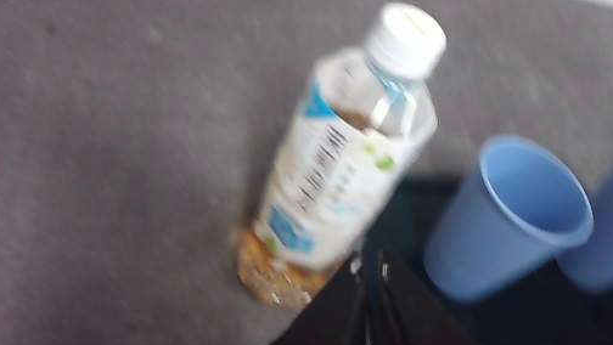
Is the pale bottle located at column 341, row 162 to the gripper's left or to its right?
left
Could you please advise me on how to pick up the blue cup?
Grip the cup gently around its sides so that it isn't squeezed out of shape or tipped over.
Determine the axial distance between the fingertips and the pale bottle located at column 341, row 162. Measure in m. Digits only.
0.138
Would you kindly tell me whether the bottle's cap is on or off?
The cap is on.
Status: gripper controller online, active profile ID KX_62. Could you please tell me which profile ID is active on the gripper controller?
The active profile ID is KX_62.
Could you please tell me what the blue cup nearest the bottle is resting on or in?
The blue cup is on a dark, black-looking surface next to the bottle.
